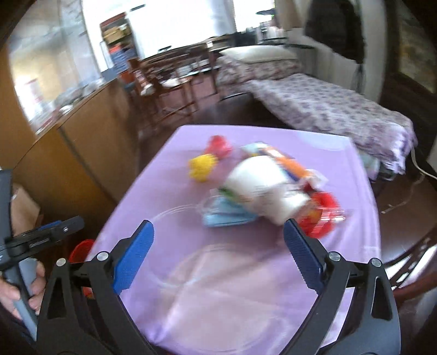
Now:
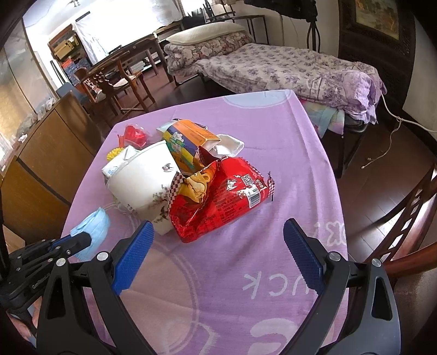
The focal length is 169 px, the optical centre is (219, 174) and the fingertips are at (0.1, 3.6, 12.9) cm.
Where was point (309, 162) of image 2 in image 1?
[360, 202]
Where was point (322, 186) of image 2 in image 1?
[369, 221]
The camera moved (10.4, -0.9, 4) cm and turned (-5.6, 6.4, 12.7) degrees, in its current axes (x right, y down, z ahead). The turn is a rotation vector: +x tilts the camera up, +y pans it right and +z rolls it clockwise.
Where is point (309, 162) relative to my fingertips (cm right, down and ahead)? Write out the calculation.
In image 1: (360, 202)
Lens distortion: too large to triangulate
Depth by eye ≈ 19.5 cm
Right of the camera ≈ 11.6 cm
Down from the camera ≈ -1.6 cm
Offset = (right, down, depth) - fingertips = (11.6, -1.6, 19.5) - (0.1, 3.6, 12.9) = (11.5, -5.2, 6.6) cm
Is that point where the fingertips would close? no
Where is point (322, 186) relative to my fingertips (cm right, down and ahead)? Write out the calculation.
In image 1: (369, 221)
Lens distortion: too large to triangulate
Depth by eye ≈ 17.2 cm
Right of the camera ≈ 12.2 cm
Down from the camera ≈ 1.4 cm
Offset = (right, down, depth) - fingertips = (12.2, 1.4, 17.2) - (0.1, 3.6, 12.9) = (12.1, -2.2, 4.3) cm
Is that point where the fingertips would close? no
